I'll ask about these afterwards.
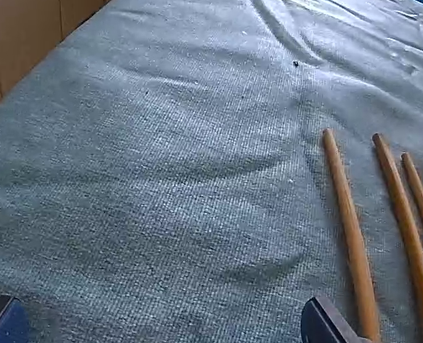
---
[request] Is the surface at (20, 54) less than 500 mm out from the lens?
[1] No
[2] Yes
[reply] 1
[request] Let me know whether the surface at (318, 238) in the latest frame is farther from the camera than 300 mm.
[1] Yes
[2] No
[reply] 2
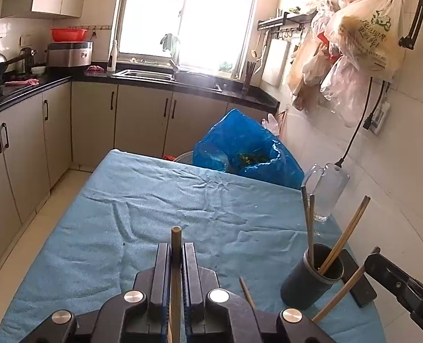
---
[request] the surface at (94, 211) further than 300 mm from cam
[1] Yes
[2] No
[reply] 1
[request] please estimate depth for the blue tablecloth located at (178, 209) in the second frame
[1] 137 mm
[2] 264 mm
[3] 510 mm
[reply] 3
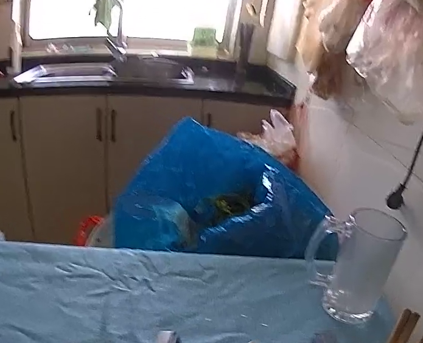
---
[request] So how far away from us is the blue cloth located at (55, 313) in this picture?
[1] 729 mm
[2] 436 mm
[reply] 2
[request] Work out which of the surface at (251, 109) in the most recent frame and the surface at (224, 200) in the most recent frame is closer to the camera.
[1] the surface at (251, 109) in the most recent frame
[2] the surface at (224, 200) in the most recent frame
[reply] 2
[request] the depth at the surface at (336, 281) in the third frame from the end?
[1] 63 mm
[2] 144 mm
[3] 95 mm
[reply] 2
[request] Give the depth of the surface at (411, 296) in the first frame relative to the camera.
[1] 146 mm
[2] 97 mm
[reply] 1
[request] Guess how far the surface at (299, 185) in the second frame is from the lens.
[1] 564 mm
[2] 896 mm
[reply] 2
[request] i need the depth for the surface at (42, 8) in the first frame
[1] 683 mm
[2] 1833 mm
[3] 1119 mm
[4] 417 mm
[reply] 3
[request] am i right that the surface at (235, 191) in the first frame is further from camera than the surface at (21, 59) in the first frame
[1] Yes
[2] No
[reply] 2
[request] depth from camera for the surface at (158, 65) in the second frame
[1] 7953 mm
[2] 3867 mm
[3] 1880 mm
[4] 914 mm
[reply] 3
